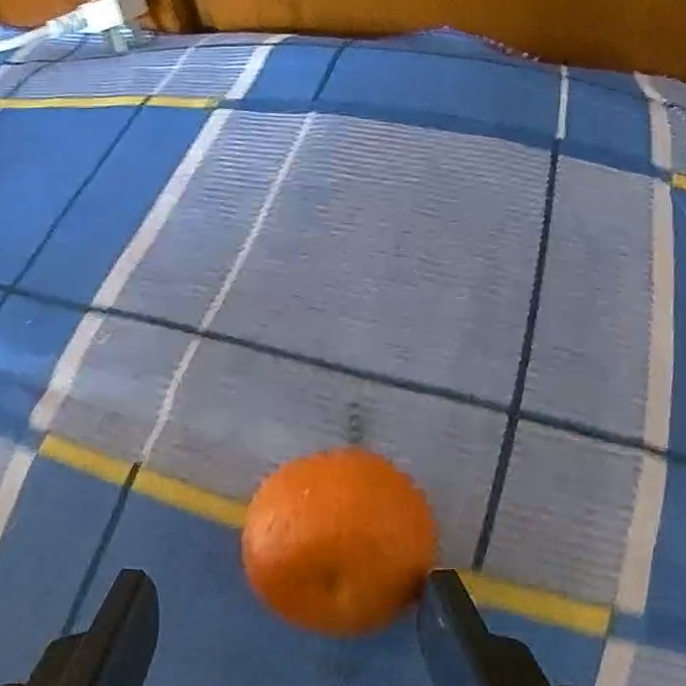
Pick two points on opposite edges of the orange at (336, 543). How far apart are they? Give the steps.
Physical span ≈ 4.0 cm
Endpoints: (291, 623), (385, 458)
Apparent span = √((385 − 291)² + (623 − 458)²) = 190 px
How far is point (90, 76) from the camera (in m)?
0.264
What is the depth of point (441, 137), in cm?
20.1
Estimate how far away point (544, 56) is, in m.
0.236
